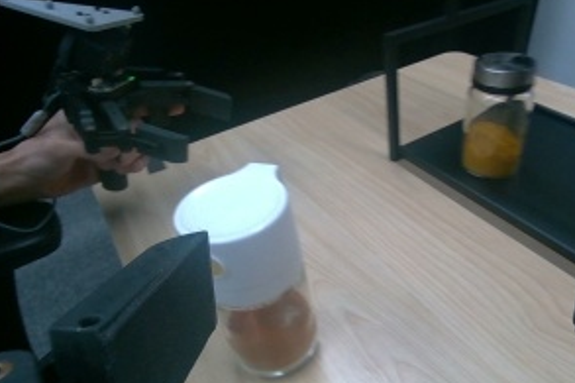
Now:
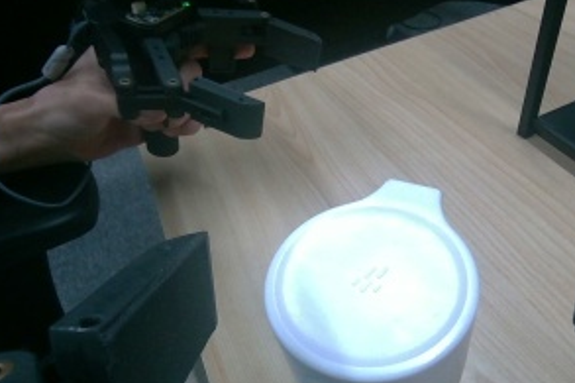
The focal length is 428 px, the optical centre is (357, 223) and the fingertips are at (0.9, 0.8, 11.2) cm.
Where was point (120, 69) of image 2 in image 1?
[87, 120]
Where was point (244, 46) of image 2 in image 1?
[175, 105]
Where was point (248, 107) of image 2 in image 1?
[177, 140]
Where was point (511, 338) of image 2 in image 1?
[371, 287]
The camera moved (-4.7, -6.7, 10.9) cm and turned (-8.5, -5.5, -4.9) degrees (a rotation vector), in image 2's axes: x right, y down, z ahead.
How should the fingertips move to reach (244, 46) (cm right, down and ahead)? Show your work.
Match in image 1: (175, 105)
Lens distortion: small, but the shift is too small to rely on once the turn is undone
Depth: about 29.1 cm
Right of the camera: about -7.8 cm
Down from the camera: about -12.2 cm
From the fingertips = (right, down, depth) - fingertips = (-7.8, -12.2, 29.1) - (0.9, 0.8, 11.2) = (-8.7, -13.0, 17.9) cm
Between the fingers? no
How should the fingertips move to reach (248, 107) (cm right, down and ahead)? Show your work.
Match in image 1: (177, 140)
Lens distortion: small
Without the rotation = (177, 140) rotated by (8.5, 5.5, 4.9) degrees = (228, 62)
Disparity in y = 62 - 107 = -45 px
Pixels from centre = 62 - 223 = -161 px
Depth = (focal length * move down - pixels from centre * move ahead) / disparity = (428 * (-6.7) - (-161) * 10.9) / (-45) = (-2867.6 - (-1754.9)) / (-45) = -1112.7 / (-45) = 24.7 cm
Right of the camera = (x - centre x) * depth / focal length = (248 - 357) * 24.7 / 428 = -6.3 cm
Down from the camera = (y - centre y) * depth / focal length = (107 - 223) * 24.7 / 428 = -6.7 cm
From the fingertips = (right, down, depth) - fingertips = (-6.3, -6.7, 24.7) - (0.9, 0.8, 11.2) = (-7.2, -7.5, 13.5) cm
Between the fingers? no
